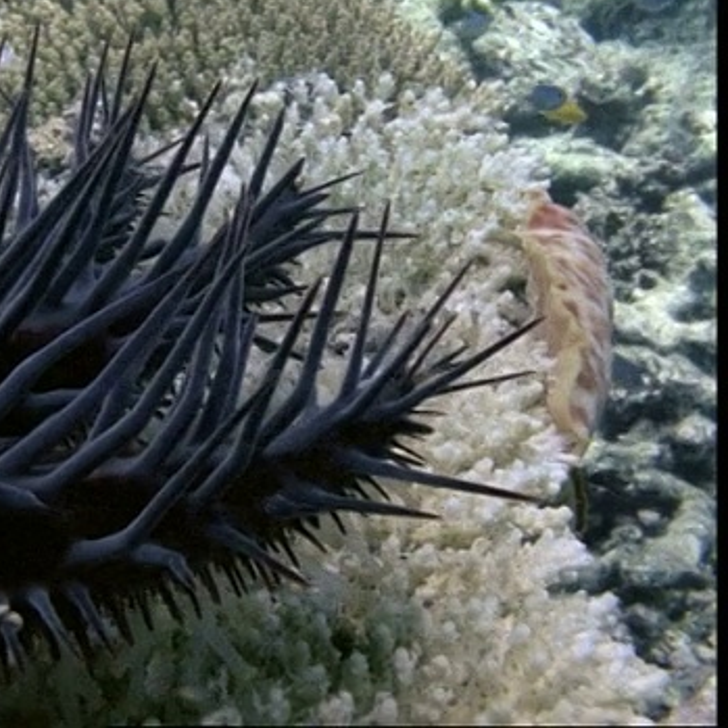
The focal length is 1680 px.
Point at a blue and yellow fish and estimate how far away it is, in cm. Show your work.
Location: (555, 105)
Edges: (530, 92), (583, 119)
Apparent span = sqrt((583 - 530)^2 + (119 - 92)^2) = 59 px
Actual span ≈ 5.0 cm
Distance from the camera = focal length * actual span / apparent span = 1680 * 5.0 / 59 = 142.4 cm
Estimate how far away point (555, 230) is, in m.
1.031
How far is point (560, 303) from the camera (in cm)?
97.3
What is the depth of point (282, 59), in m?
1.272
